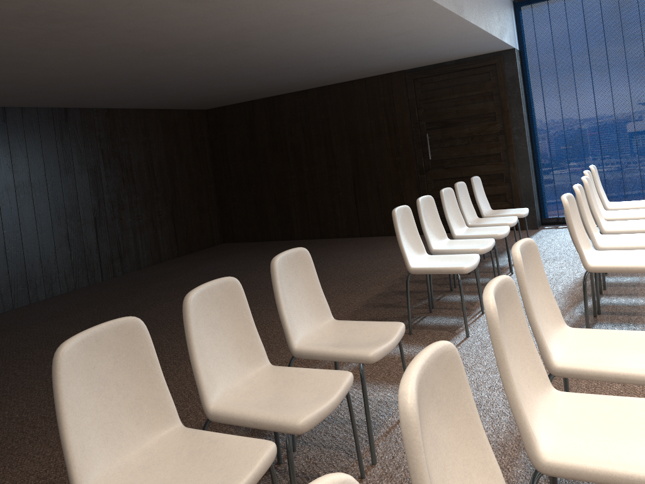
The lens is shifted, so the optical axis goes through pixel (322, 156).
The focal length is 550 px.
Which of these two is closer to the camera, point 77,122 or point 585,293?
point 585,293

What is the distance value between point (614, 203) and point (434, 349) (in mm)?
5359

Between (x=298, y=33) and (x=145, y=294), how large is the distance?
145 inches

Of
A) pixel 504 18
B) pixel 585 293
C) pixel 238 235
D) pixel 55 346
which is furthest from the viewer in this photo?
pixel 238 235

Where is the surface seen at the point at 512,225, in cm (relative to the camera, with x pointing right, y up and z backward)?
(187, -68, -544)

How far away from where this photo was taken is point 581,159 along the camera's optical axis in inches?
289

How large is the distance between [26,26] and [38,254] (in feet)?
14.0

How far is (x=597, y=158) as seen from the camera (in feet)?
23.7

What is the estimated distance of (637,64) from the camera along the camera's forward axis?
6932 mm

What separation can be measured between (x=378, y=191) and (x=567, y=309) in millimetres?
4554

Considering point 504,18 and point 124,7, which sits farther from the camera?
point 504,18

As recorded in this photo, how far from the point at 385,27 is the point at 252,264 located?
3.96 m

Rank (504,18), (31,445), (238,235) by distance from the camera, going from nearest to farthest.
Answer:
(31,445) → (504,18) → (238,235)

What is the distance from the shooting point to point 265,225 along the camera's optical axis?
9587mm

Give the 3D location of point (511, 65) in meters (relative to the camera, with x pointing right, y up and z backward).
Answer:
(2.55, 1.23, -7.46)

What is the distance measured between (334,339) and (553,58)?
6.01 m

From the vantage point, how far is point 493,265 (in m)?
4.76

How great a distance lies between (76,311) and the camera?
609 cm

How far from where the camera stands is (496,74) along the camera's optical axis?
7.57 metres

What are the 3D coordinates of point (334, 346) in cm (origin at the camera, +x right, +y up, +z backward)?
(6, -89, -258)

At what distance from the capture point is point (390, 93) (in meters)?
8.31

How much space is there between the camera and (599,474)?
1425 millimetres

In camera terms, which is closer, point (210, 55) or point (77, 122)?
point (210, 55)
